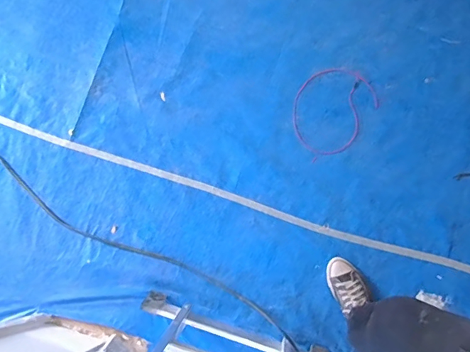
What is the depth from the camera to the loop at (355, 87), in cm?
158.4
